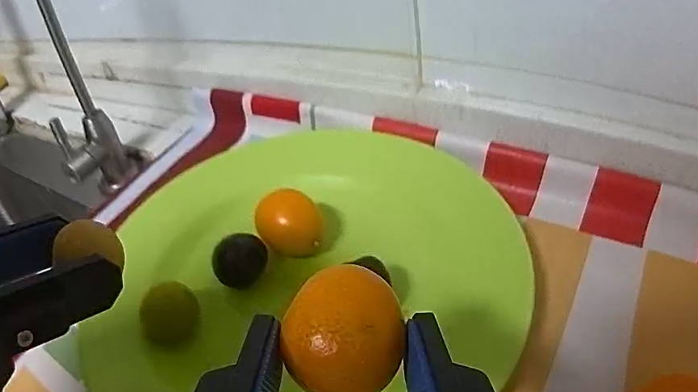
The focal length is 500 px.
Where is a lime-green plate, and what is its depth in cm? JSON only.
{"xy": [463, 219], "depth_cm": 24.1}
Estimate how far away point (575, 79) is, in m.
0.244
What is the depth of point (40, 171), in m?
0.409
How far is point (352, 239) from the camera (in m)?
0.257
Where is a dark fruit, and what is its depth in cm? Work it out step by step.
Location: (240, 259)
Edges: (211, 262), (268, 262)
Span in pixels = 268 − 211 = 57 px
Actual span ≈ 2.7 cm
Depth = focal length × actual span / span in pixels = 500 × 2.7 / 57 = 23.7 cm
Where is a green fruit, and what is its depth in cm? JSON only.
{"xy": [169, 312], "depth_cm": 21.2}
